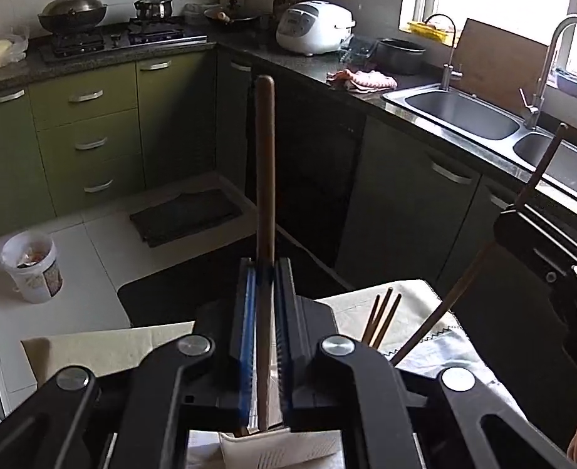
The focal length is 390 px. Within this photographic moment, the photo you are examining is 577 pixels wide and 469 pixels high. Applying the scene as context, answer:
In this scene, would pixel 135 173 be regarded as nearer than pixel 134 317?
No

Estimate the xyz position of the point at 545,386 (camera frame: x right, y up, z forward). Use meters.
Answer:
(0.768, -0.486, 0.904)

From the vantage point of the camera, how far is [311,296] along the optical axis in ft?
4.88

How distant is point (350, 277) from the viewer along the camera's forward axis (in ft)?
4.79

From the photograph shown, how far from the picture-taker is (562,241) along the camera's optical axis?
14.9 cm

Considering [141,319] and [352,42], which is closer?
[141,319]

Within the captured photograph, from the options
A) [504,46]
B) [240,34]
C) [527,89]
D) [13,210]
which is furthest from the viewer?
[240,34]

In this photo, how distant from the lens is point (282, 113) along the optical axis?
139.9cm

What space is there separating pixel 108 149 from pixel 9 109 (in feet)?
1.63

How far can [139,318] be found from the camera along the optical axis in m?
1.35

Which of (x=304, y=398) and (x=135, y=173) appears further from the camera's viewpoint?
(x=135, y=173)

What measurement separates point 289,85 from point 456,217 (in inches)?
29.37

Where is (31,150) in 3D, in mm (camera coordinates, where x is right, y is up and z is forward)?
(-1054, 311, 1300)

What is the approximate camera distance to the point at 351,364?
77mm

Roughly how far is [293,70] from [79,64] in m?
0.83

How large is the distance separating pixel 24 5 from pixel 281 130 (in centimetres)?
142.8

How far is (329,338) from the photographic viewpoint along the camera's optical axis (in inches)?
3.33

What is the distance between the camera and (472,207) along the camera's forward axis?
93.7 cm

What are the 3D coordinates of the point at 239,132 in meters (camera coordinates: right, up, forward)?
(-0.221, 0.461, 1.697)

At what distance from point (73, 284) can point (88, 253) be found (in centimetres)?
18.6

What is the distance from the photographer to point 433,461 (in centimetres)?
6.6

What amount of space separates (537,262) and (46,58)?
5.690ft

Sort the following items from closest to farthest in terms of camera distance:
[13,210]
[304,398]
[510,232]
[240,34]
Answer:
1. [304,398]
2. [510,232]
3. [13,210]
4. [240,34]
